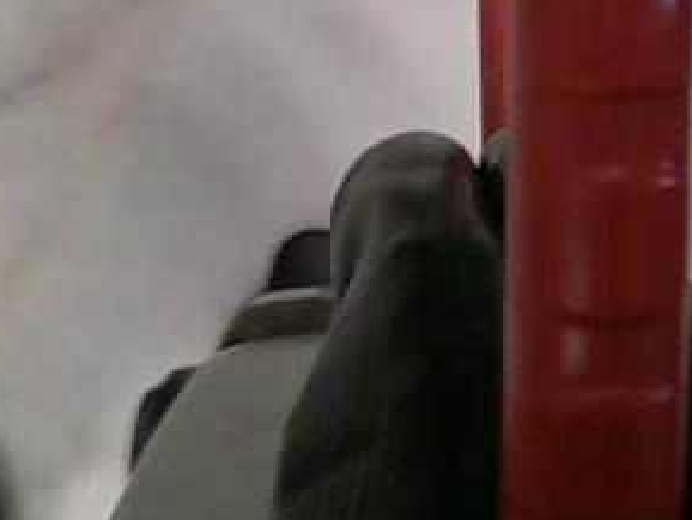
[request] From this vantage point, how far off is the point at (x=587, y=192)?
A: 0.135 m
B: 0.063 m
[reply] B: 0.063 m
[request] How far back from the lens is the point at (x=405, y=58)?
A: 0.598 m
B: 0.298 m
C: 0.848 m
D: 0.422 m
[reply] A: 0.598 m
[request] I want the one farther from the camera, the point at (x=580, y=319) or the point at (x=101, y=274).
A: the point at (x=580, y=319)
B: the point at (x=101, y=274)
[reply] B: the point at (x=101, y=274)
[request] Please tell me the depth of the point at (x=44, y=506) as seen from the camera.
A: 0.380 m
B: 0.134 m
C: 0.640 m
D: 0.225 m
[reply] C: 0.640 m
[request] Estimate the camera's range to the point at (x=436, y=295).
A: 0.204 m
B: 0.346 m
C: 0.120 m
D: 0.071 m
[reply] D: 0.071 m
